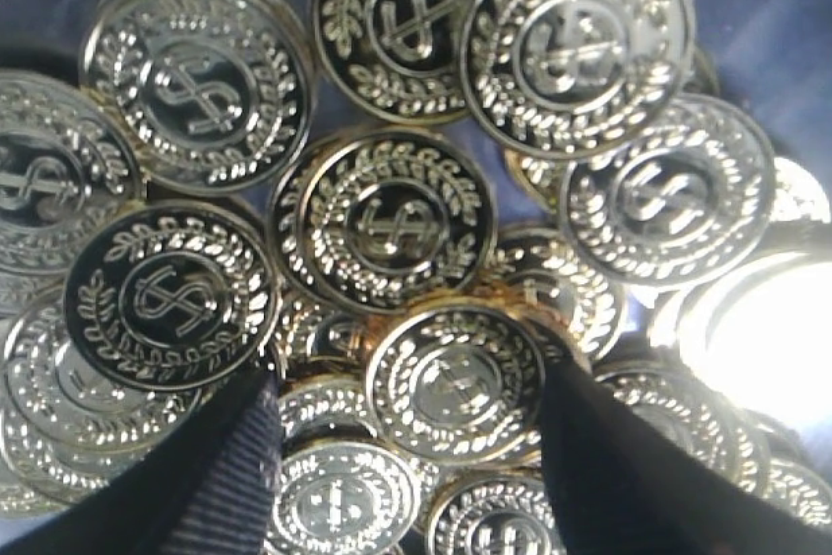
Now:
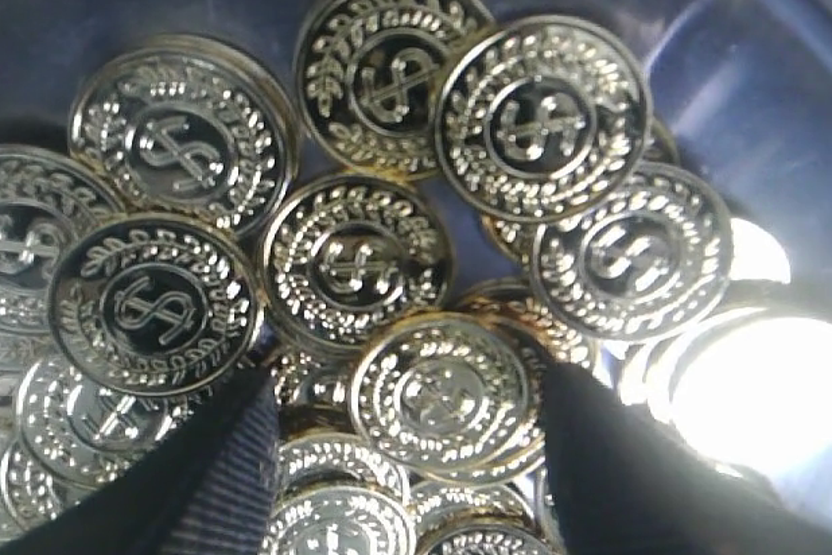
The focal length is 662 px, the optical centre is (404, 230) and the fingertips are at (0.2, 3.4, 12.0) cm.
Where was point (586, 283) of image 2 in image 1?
[617, 225]
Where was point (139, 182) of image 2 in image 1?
[152, 121]
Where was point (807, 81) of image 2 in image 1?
out of view
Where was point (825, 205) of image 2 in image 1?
out of view
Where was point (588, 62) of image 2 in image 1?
out of view
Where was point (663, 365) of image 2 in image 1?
[698, 313]
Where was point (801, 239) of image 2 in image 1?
out of view
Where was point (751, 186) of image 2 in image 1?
[796, 122]
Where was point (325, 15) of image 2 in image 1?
out of view
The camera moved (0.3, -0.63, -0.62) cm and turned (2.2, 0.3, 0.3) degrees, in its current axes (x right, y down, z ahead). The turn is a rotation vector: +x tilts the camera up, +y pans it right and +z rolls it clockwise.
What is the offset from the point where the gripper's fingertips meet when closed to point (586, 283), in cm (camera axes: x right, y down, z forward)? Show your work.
Match in image 1: (617, 225)
Lens distortion: small
Without the rotation = (617, 225) rotated by (-2.2, -0.3, -0.3) degrees = (613, 249)
Parallax in y = 249 - 283 = -34 px
Pixels from centre = 249 - 230 = 19 px
Depth = (focal length * move down - pixels from centre * move ahead) / parallax = (662 * (-0.63) - 19 * (-0.62)) / (-34) = (-417.06 - (-11.78)) / (-34) = -405.28 / (-34) = 11.9 cm
Right of the camera = (x - centre x) * depth / focal length = (586 - 404) * 11.9 / 662 = 3.3 cm
Down from the camera = (y - centre y) * depth / focal length = (283 - 230) * 11.9 / 662 = 1.0 cm
From the fingertips = (right, down, depth) - fingertips = (3.3, 1.0, 11.9) - (0.2, 3.4, 12.0) = (3.1, -2.4, -0.1) cm
Would closing now pinch that exact spot? no
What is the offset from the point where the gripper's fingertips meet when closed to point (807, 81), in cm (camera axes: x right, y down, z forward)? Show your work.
Match in image 1: out of view, so can't triangulate
Depth by eye ~ 10.4 cm
Right of the camera = (x - centre x) * depth / focal length = (807 - 404) * 10.4 / 662 = 6.3 cm
Down from the camera = (y - centre y) * depth / focal length = (81 - 230) * 10.4 / 662 = -2.3 cm
From the fingertips = (right, down, depth) - fingertips = (6.3, -2.3, 10.4) - (0.2, 3.4, 12.0) = (6.1, -5.7, -1.6) cm
Would closing now pinch that exact spot? no
